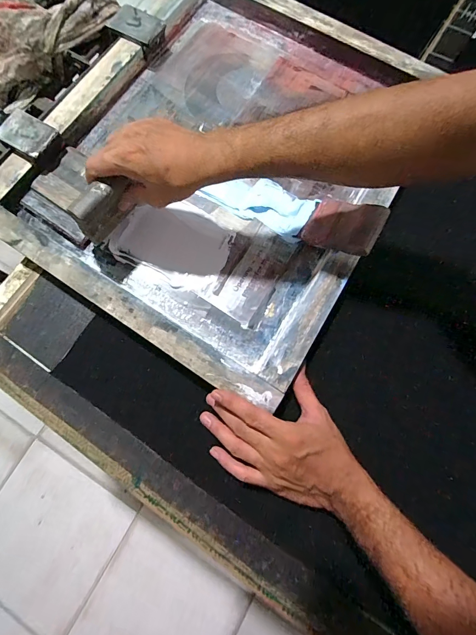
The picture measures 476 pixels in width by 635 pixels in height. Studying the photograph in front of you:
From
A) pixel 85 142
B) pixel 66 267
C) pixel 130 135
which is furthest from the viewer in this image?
pixel 85 142

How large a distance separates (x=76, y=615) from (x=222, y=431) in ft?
3.485

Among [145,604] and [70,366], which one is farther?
[145,604]

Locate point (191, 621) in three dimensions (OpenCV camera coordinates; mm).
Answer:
(-150, 893, 1110)

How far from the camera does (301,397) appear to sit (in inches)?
16.20

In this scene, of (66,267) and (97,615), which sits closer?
(66,267)

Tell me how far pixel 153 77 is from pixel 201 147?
0.301 m

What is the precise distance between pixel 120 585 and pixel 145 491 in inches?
36.89

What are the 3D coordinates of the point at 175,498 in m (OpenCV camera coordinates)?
(-0.072, 0.199, 0.398)

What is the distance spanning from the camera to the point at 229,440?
0.393 metres

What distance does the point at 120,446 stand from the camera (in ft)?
1.324

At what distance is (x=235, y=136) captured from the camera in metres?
0.304

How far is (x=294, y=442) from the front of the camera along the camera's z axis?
1.208 ft

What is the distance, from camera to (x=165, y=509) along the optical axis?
1.293 ft

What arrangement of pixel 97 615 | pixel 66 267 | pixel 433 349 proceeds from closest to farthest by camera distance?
pixel 66 267, pixel 433 349, pixel 97 615

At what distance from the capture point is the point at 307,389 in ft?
1.355

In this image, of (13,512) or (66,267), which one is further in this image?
(13,512)

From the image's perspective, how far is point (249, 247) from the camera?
46.0 centimetres

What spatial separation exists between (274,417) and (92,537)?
100.4 centimetres

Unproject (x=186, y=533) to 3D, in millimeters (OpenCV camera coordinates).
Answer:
(-59, 231, 393)

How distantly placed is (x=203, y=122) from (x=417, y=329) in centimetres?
48.1

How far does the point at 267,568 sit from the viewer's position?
40.0 centimetres

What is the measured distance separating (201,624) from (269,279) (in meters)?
1.172
